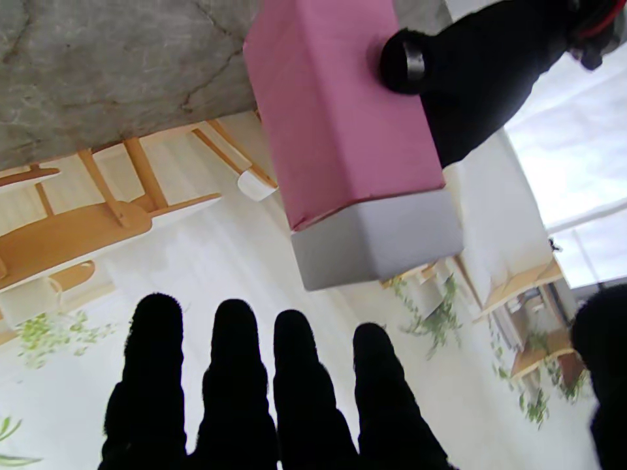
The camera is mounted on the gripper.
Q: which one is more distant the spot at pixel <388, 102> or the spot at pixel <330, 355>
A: The spot at pixel <330, 355>
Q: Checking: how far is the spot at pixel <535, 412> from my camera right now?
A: Around 662 millimetres
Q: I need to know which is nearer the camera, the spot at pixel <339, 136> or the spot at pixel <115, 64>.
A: The spot at pixel <339, 136>
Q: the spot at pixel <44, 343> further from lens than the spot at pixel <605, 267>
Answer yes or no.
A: No
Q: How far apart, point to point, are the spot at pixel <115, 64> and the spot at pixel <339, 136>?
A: Around 279 millimetres
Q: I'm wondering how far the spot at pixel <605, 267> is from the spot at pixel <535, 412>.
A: Around 1370 millimetres
